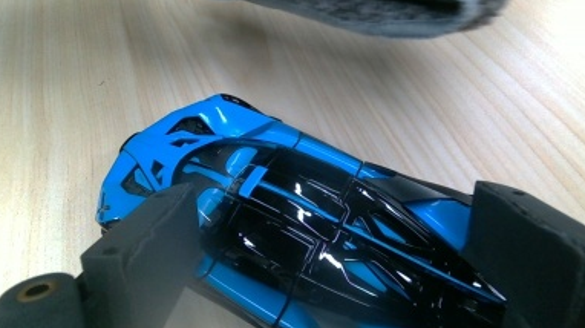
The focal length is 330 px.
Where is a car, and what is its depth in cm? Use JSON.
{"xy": [331, 242], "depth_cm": 8.1}
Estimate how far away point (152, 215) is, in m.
0.068
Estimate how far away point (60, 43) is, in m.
0.186
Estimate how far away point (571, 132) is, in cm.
15.0
